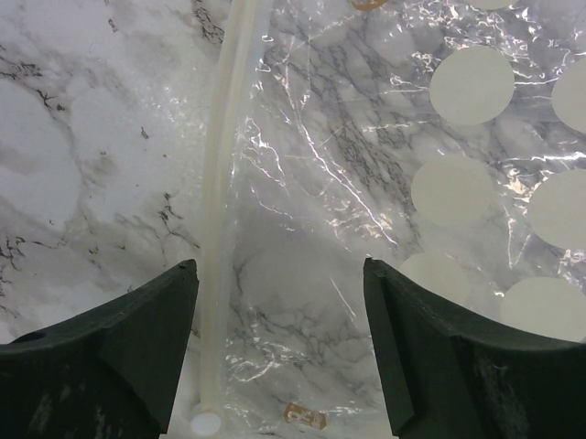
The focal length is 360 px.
Query: how far is pixel (437, 299) from pixel (154, 294) in real life
Result: I get 8.0cm.
Query: Looking at this photo, is pixel (437, 299) or pixel (453, 183) farther from where the picture was taken?
Result: Pixel (453, 183) is the more distant one.
Query: which is nearer, pixel (506, 74) or pixel (209, 22)
Result: Pixel (506, 74), I think.
Query: distance camera pixel (542, 184)
Result: The depth is 12.9cm.
Query: Please tell me whether pixel (328, 329) or pixel (154, 294) is farther from the camera.
Result: My answer is pixel (328, 329).
